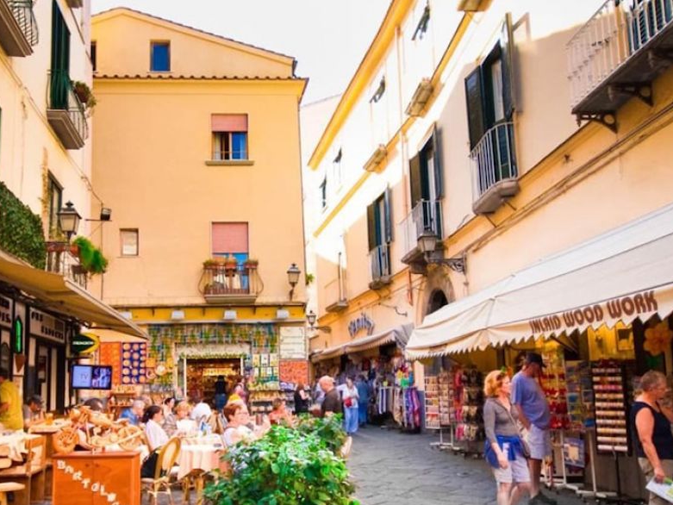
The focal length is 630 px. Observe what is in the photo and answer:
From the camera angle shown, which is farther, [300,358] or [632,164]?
[300,358]

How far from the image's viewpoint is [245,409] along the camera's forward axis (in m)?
9.66

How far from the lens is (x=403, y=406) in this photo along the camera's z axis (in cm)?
1615

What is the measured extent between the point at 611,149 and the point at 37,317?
30.4 ft

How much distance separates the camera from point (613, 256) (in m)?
6.31

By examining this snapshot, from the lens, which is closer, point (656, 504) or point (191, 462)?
point (656, 504)

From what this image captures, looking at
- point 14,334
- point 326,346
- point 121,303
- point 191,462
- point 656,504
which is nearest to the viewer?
point 656,504

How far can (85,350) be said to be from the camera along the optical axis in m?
13.8

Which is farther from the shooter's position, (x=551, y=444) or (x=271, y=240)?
(x=271, y=240)

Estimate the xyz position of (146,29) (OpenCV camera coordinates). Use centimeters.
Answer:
(-605, -702, 1983)

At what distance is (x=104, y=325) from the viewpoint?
40.2 ft

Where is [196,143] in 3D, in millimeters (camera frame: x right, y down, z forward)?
(-4240, -3260, 18766)

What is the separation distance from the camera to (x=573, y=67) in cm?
873

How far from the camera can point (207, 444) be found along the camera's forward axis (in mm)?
7806

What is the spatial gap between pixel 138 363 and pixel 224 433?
852cm

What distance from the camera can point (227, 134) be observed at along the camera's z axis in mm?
19234

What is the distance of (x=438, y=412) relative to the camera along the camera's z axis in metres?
13.7

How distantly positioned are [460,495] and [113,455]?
14.3ft

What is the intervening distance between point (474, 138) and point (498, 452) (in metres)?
7.40

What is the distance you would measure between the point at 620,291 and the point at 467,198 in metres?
7.62

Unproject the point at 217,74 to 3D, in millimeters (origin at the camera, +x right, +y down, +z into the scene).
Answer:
(-3714, -5467, 19564)

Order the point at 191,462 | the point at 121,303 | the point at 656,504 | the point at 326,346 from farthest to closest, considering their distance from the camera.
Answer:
1. the point at 326,346
2. the point at 121,303
3. the point at 191,462
4. the point at 656,504

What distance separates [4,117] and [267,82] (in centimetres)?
1122
